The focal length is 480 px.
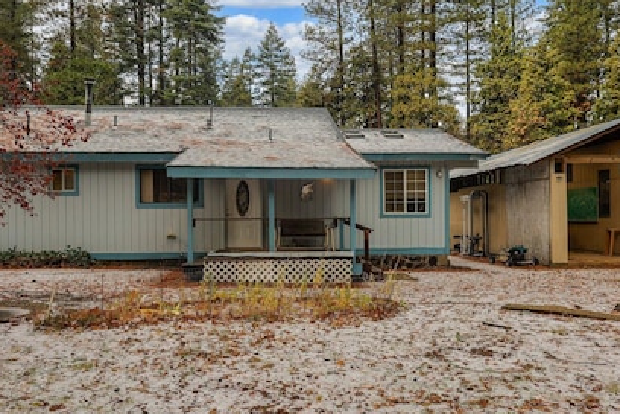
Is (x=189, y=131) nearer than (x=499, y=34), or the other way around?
(x=189, y=131)

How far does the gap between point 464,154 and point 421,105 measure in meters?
9.25

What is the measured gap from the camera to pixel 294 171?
376 inches

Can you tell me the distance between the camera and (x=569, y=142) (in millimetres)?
11995

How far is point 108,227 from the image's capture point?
11477mm

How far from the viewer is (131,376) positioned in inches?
159

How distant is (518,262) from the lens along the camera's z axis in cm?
1259

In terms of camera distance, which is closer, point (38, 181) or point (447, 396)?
point (447, 396)

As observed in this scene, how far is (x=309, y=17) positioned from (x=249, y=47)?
52.2 ft

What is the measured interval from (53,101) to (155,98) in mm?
5858

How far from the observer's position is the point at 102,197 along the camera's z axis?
37.5 ft

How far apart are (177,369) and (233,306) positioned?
101 inches

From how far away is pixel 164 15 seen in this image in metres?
25.2

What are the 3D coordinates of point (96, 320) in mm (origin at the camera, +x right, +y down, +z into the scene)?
(-2668, 1413, 5884)

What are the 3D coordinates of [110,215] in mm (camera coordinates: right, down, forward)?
(-4847, 206, 11485)

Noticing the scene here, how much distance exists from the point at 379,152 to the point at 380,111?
1253 centimetres

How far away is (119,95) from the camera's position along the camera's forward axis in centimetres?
2450

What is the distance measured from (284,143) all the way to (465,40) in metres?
15.4

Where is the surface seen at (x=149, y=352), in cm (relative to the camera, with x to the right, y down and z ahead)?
(-161, 145, 473)

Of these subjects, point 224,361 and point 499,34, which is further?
point 499,34

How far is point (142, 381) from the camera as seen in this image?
155 inches

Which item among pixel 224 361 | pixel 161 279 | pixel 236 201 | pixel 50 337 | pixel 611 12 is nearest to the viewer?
pixel 224 361

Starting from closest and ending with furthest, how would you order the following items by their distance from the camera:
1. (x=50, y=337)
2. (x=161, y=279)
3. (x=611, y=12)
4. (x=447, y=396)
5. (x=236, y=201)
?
(x=447, y=396)
(x=50, y=337)
(x=161, y=279)
(x=236, y=201)
(x=611, y=12)
